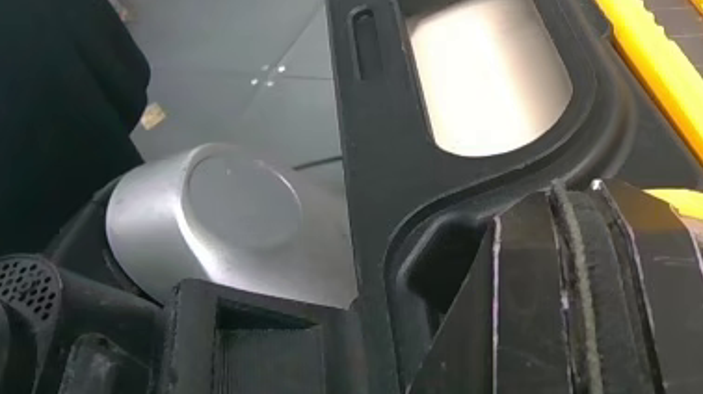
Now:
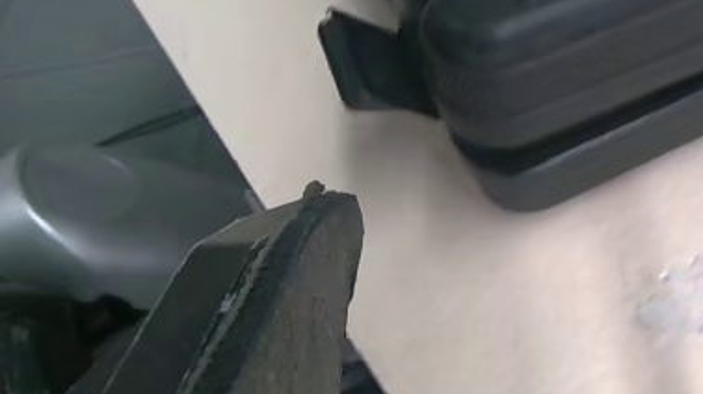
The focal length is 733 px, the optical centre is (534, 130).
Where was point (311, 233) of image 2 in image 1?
on the gripper
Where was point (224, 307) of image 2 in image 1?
on the gripper
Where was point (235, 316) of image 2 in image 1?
on the gripper
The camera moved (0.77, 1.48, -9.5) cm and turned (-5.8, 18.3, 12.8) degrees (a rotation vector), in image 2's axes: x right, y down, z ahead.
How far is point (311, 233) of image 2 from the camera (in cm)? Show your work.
Match in image 1: it moves with the camera, so can't triangulate
Estimated depth ≈ 8.0 cm
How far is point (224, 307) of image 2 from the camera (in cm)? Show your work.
Match in image 1: it moves with the camera, so can't triangulate
Estimated depth ≈ 6.5 cm
